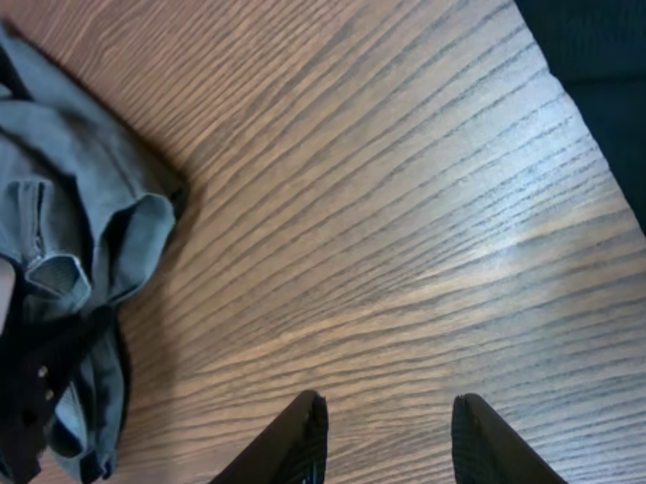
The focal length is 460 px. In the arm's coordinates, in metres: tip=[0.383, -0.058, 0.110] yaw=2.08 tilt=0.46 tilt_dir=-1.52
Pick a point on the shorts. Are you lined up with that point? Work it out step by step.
Shorts: pixel (41, 211)
Going straight down, the gripper lands at: (497, 273)
Error right in the picture ≈ -0.232 m
Error up in the picture ≈ 0.020 m
Picture right, in the arm's axes = (cos(yaw), sin(yaw)) = (cos(2.08), sin(2.08)) = (-0.487, 0.873)
Picture up, in the arm's axes = (-sin(yaw), cos(yaw)) = (-0.873, -0.487)
Move = error right × picture right + error up × picture up = -0.232 × (-0.487, 0.873) + 0.020 × (-0.873, -0.487) = (0.096, -0.212) m
New position = tip + move = (0.383, -0.058) + (0.096, -0.212) = (0.479, -0.270) m
Distance to move = √(0.096² + (-0.212)²) = 0.233 m
Lined up (within 0.02 m)? 0.233 ≥ 0.02, so no
